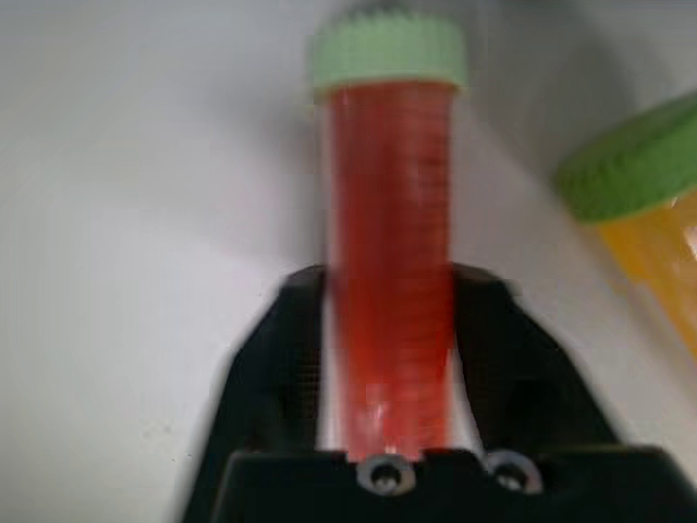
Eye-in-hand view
### From where this photo was taken, how far away is the red test tube located at x=390, y=196 (inches)? Number only.
3.4

### How distant is point x=613, y=104 from the yellow test tube located at x=642, y=207 (inches)? Number only.
1.3

### From where this photo was taken, how far away is point x=130, y=373 (inches)? Number only.
5.1

### camera to the yellow test tube located at x=642, y=207 distance pls
[inches] Number only.
3.5

### Work out how far the red test tube located at x=390, y=196 is from point x=425, y=439. [inches] Number only.
2.2

